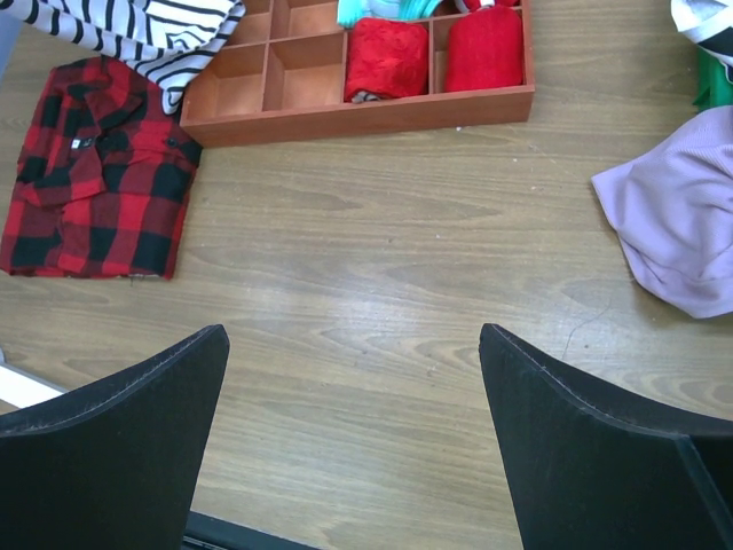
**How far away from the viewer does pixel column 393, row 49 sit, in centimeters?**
Roughly 40.8cm.

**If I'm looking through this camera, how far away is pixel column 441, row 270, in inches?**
Roughly 16.5in.

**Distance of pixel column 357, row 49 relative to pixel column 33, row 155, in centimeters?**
Roughly 39.8cm.

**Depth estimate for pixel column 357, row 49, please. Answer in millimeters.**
Roughly 415mm.

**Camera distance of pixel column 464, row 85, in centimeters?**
Roughly 41.2cm.

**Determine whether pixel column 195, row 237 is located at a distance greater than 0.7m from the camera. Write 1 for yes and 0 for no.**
0

